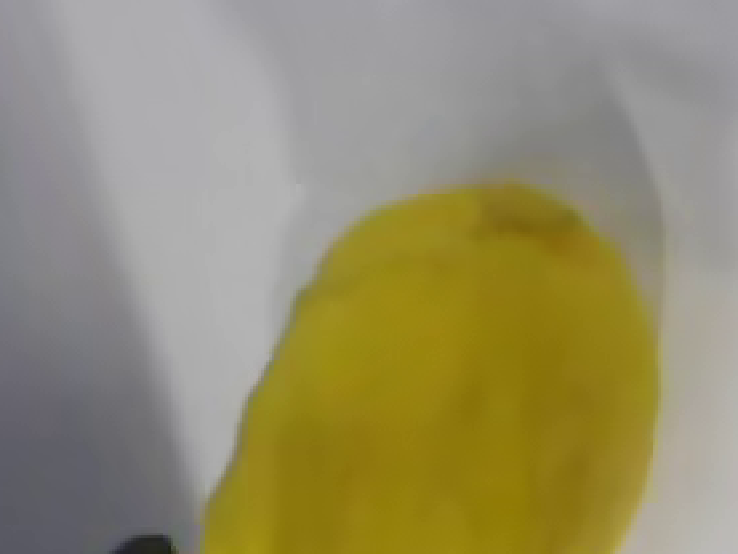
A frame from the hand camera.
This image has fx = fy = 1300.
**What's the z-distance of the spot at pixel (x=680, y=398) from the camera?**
I'd say 16 cm.

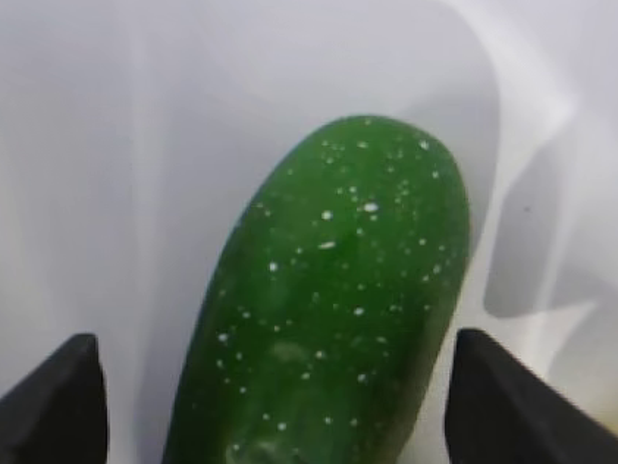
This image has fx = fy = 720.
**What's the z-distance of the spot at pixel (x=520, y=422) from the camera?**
I'd say 9 cm.

